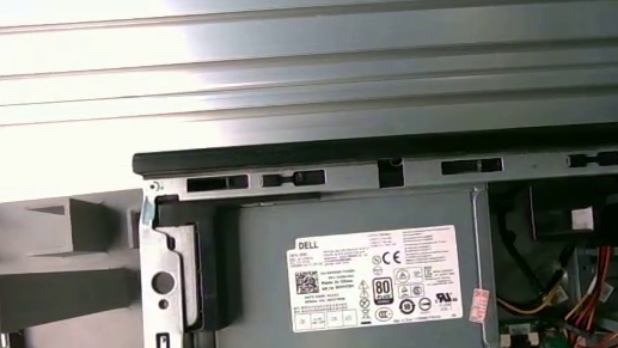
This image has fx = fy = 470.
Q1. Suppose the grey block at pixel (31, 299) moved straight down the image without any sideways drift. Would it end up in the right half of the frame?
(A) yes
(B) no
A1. B

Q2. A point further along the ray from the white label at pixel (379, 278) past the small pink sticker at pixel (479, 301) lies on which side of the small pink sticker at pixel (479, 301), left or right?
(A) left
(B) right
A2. B

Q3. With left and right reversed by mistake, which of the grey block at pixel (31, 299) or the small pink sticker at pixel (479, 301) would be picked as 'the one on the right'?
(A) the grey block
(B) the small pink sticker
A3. A

